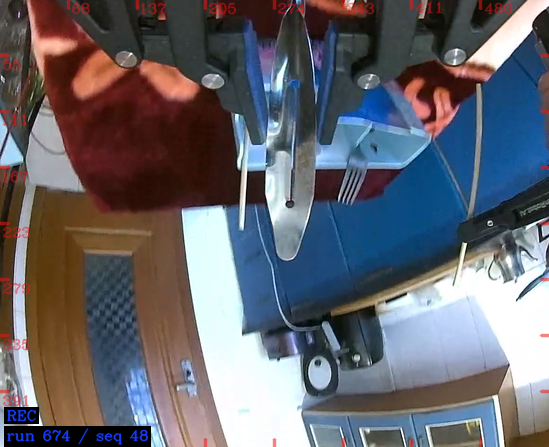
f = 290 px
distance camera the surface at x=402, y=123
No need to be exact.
Approx. 23 cm

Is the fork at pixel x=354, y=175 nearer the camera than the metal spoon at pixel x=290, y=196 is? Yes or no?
No

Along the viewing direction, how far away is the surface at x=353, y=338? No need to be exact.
Approx. 117 cm

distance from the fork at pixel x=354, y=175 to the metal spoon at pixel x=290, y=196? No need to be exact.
Approx. 17 cm

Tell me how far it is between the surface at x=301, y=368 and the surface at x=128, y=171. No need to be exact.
Approx. 156 cm

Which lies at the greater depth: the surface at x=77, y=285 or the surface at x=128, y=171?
The surface at x=77, y=285

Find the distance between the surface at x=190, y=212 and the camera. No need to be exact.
Approx. 166 cm

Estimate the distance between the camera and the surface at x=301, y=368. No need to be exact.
Approx. 156 cm

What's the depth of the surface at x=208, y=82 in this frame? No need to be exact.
Approx. 8 cm

